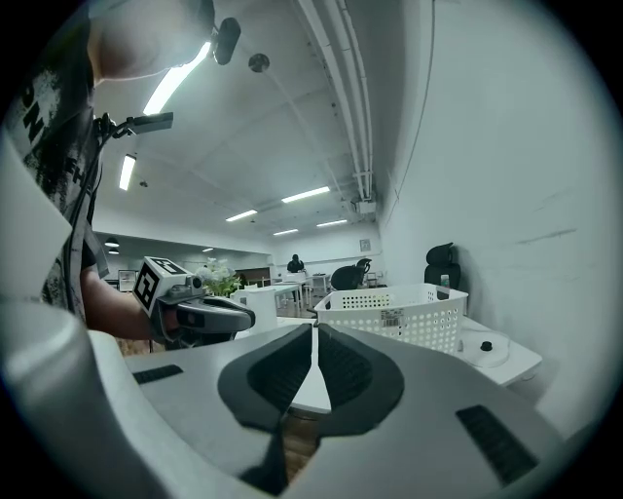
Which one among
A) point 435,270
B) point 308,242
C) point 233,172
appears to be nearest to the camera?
point 435,270

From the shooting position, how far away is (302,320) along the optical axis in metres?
0.880

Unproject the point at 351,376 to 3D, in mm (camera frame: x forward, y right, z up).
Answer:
(63, 20, -66)

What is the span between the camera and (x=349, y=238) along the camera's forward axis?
5.883 metres

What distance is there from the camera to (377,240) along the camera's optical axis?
5.709 meters

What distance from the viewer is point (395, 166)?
1.929 metres

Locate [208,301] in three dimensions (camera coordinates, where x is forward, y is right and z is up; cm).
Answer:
(20.5, -17.2, -8.3)

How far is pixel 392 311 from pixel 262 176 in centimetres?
444.4

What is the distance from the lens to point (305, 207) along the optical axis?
5.636 metres

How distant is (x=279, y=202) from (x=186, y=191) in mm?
3174

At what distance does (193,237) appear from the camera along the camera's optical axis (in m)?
4.140

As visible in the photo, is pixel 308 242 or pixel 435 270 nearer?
pixel 435 270

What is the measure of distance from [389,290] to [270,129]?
3.326 m

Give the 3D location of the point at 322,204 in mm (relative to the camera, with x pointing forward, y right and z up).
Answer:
(5484, 355, 1798)

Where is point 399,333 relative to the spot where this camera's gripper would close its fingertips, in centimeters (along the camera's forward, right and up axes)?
(15.7, 19.1, -12.3)

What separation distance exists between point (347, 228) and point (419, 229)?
4.357 metres

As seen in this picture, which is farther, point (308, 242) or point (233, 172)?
point (308, 242)

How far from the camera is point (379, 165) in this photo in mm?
3030

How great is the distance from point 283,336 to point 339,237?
600.1 cm

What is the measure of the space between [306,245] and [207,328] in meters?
6.017

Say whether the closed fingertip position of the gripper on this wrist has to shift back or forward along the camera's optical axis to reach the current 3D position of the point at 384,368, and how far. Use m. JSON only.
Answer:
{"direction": "back", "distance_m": 0.054}

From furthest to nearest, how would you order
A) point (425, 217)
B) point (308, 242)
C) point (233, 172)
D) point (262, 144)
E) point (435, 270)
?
1. point (308, 242)
2. point (233, 172)
3. point (262, 144)
4. point (425, 217)
5. point (435, 270)

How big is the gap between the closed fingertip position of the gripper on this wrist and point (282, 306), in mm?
4709

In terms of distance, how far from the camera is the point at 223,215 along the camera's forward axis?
521.8cm

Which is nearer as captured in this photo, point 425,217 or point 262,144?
point 425,217

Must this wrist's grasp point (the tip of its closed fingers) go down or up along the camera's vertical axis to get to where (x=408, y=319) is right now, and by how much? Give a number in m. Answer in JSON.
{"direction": "down", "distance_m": 0.088}

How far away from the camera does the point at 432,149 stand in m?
0.845
